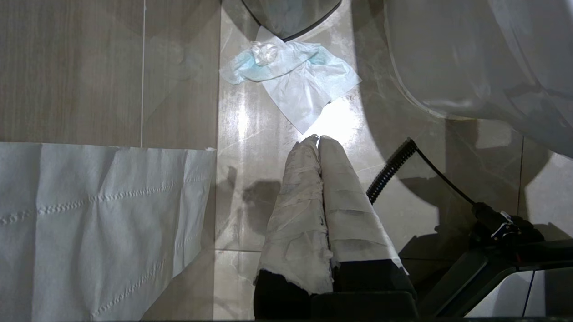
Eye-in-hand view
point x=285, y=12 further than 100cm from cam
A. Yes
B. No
B.
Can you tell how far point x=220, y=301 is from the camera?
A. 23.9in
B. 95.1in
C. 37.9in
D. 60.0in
A.
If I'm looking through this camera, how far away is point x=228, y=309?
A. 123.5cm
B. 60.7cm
B.
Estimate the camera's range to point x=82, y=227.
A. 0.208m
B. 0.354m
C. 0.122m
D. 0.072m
C.
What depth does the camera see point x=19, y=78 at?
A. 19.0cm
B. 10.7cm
A.
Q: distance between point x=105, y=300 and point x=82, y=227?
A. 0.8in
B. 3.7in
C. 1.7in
C.
